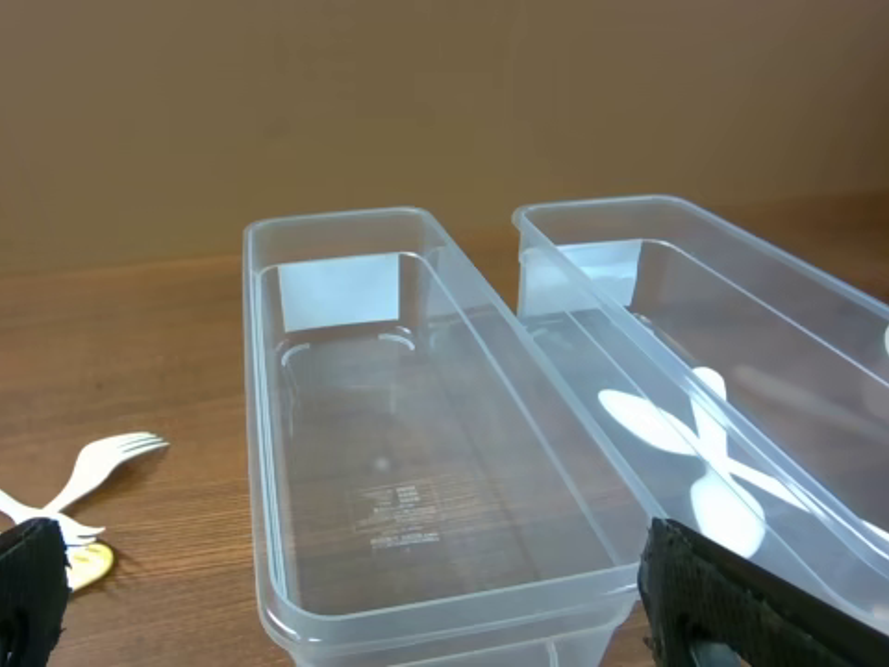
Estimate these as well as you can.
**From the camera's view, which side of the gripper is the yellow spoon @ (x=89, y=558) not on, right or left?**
Right.

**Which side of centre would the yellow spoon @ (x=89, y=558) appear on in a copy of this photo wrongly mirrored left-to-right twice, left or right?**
Left.

